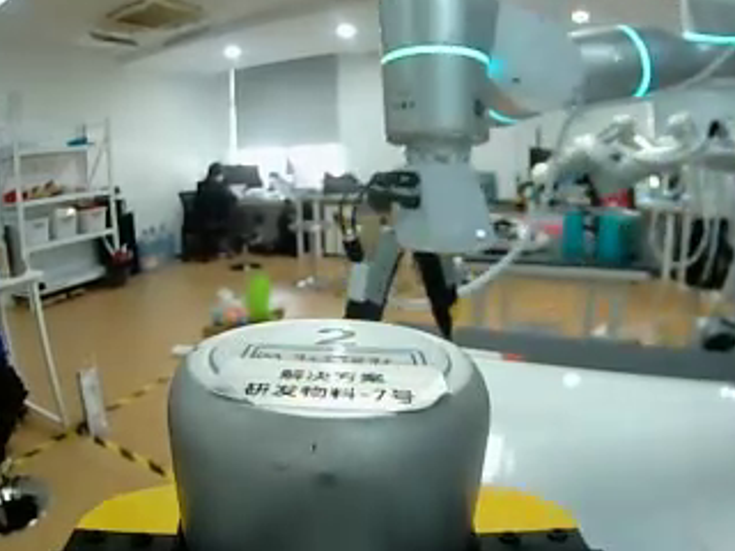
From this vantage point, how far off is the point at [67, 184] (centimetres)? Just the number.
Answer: 418.9
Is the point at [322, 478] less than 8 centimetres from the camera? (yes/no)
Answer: yes
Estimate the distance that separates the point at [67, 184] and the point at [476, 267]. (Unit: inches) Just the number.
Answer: 170.6
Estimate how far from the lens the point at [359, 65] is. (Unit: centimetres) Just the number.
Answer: 516.8
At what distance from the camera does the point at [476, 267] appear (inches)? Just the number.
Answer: 64.5
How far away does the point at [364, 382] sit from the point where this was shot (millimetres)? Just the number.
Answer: 74
